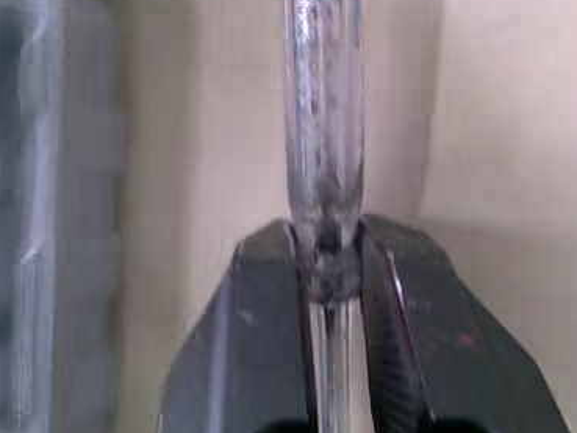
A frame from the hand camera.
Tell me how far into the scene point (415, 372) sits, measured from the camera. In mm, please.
63 millimeters
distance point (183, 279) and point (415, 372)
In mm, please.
67 millimeters
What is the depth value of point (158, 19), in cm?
11.7 centimeters
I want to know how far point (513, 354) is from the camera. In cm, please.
6.8 centimeters
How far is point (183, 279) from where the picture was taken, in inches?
4.8 inches
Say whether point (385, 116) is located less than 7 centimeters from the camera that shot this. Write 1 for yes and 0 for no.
0
